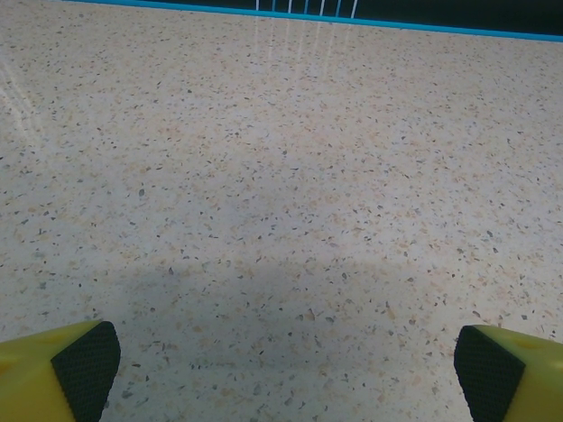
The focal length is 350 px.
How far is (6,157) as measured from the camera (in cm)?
21.8

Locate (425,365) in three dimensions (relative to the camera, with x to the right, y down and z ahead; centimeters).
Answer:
(6.7, 7.2, 16.1)

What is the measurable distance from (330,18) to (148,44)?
198 mm

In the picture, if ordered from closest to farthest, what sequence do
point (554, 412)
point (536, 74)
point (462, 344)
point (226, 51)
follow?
point (554, 412) < point (462, 344) < point (226, 51) < point (536, 74)

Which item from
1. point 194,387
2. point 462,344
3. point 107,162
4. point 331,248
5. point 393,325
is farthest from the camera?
point 107,162

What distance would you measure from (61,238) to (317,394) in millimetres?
152

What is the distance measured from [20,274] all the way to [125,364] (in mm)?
74

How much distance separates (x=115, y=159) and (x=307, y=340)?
0.535ft

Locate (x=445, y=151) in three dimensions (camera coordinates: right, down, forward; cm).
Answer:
(12.0, -4.3, 25.7)

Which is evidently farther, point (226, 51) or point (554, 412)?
point (226, 51)

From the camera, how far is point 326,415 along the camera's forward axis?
0.145 metres

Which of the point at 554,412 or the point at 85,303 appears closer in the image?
the point at 554,412

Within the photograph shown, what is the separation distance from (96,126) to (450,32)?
38.1 cm

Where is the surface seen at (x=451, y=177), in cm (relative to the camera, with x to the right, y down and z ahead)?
(11.7, -2.3, 24.0)

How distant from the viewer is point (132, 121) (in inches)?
9.75

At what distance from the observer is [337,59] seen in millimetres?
326

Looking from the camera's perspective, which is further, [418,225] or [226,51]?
[226,51]

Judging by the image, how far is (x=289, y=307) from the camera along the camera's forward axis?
17.3cm

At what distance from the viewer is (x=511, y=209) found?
0.227 m

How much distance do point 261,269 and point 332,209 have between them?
60mm

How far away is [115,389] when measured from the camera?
0.144 m

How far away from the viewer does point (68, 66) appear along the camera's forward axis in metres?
0.283

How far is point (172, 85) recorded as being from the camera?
0.279m
